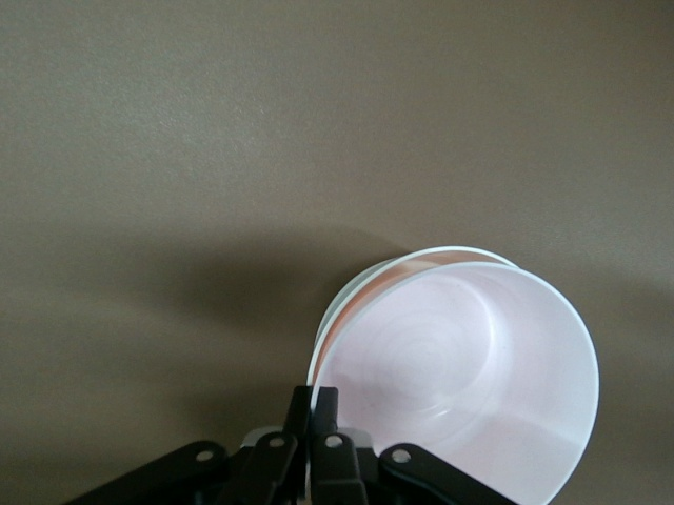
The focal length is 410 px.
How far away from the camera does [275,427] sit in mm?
141

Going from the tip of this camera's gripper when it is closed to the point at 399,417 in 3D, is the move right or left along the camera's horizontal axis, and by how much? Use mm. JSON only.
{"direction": "right", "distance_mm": 40}

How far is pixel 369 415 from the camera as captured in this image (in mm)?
197

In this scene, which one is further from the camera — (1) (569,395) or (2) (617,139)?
(2) (617,139)

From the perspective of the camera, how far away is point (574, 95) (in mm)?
219

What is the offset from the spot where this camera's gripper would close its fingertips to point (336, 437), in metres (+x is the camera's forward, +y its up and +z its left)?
(-0.044, 0.009, -0.009)

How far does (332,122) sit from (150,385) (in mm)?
149

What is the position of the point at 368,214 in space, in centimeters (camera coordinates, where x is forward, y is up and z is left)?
(20.1, 2.1, -1.4)

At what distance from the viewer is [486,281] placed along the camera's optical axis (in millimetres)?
182

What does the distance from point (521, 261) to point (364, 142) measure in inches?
4.39

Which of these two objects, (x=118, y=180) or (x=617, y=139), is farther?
(x=617, y=139)

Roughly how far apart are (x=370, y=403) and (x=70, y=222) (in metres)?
0.16

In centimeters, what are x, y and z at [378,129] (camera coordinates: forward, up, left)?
(19.5, 6.1, -1.8)

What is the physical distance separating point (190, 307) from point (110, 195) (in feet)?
0.20

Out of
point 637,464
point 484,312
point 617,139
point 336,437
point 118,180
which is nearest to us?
point 336,437

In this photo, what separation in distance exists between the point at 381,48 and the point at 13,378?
0.22 metres

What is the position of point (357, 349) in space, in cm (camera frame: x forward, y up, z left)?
(19.5, -4.4, -0.8)

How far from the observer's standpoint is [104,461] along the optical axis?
0.627 ft

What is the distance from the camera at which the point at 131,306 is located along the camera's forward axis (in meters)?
0.18

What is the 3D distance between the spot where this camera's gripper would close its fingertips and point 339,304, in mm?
48

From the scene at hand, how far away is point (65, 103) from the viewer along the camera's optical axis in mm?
161

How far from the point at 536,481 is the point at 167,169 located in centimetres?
20.4

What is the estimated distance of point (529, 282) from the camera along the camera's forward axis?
0.16 m

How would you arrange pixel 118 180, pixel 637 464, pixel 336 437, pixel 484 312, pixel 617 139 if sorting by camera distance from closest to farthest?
pixel 336 437, pixel 118 180, pixel 484 312, pixel 617 139, pixel 637 464

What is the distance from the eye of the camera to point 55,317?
6.86 inches

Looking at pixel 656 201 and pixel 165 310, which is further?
pixel 656 201

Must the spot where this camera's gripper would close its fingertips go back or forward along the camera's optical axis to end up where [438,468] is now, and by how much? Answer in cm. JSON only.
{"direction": "back", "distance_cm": 6.0}
